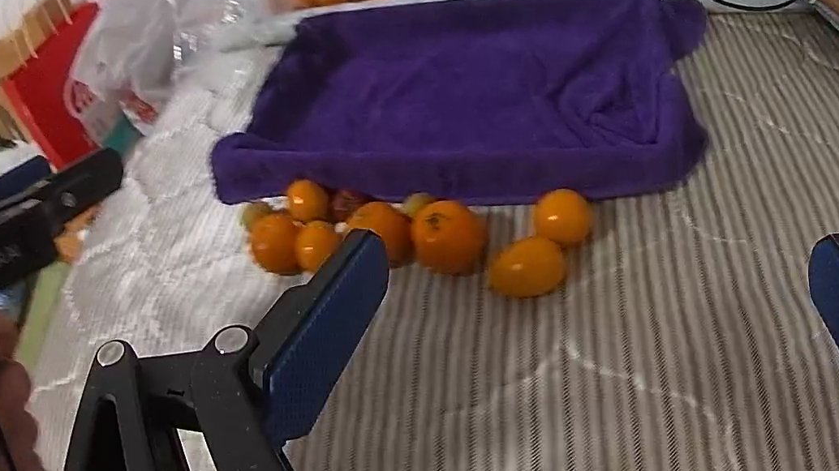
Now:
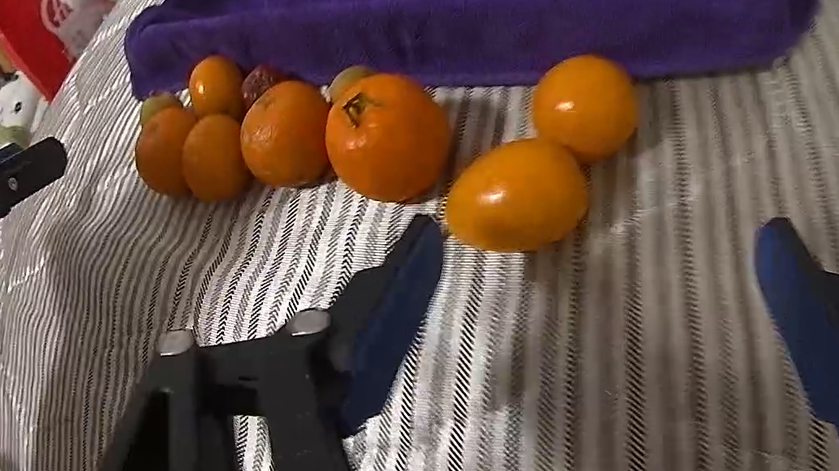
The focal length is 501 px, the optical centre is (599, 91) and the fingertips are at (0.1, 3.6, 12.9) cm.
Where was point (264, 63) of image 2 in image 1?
[347, 187]
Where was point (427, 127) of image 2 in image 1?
[474, 231]
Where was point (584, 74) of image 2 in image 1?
[562, 199]
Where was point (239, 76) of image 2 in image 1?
[327, 194]
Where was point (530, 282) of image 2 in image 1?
[536, 314]
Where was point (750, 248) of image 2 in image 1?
[659, 292]
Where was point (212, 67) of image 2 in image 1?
[305, 187]
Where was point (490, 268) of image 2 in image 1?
[513, 306]
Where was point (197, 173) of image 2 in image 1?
[310, 261]
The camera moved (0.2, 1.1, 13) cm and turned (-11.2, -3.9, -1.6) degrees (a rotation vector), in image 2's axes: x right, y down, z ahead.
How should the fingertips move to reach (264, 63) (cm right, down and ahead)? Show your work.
Same point in image 1: (347, 187)
Lens distortion: too large to triangulate
Depth ≈ 19.2 cm
Right of the camera ≈ -15.3 cm
Down from the camera ≈ -1.3 cm
From the fingertips = (right, down, depth) − fingertips = (-15.3, -1.3, 19.2) − (0.1, 3.6, 12.9) = (-15.4, -4.9, 6.3) cm
Between the fingers? no
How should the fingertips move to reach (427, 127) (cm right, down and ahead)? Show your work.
Same point in image 1: (474, 231)
Lens distortion: small
Corrected for the turn = (474, 231) rotated by (11.2, 3.9, 1.6) degrees = (511, 126)
Disparity in x = 511 − 427 = 84 px
Pixels from centre = 511 − 599 = -88 px
Depth = (focal length × move right − pixels from centre × move ahead) / disparity = (501 × 0.2 − (-88) × 13) / 84 = (100.2 − (-1144)) / 84 = 1244.2 / 84 = 14.8 cm
Right of the camera ≈ -5.3 cm
Down from the camera ≈ 1.1 cm
From the fingertips = (right, down, depth) − fingertips = (-5.3, 1.1, 14.8) − (0.1, 3.6, 12.9) = (-5.4, -2.5, 1.9) cm
Between the fingers? no
